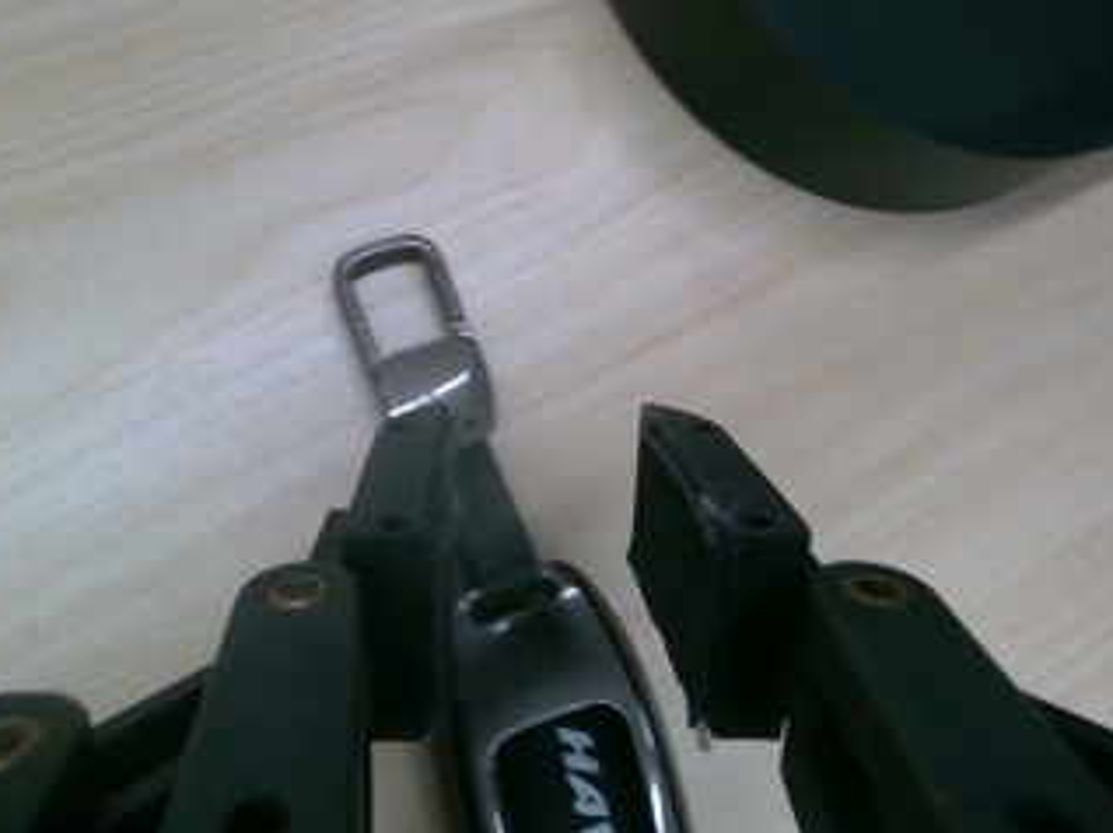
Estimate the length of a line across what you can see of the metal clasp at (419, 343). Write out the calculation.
True span: about 2.1 cm
Edges: (364, 366), (468, 324)
Span in the image = sqrt((468 - 364)^2 + (366 - 324)^2) = 112 px
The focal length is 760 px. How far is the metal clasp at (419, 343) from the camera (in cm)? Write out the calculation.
Distance = focal length * true span / span in the image = 760 * 2.1 / 112 = 14.2 cm
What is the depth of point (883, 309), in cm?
16.9
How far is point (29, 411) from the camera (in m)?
0.131
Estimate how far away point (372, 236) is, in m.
0.147
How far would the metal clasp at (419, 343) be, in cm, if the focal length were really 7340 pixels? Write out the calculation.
Distance = focal length * true span / span in the image = 7340 * 2.1 / 112 = 137.6 cm
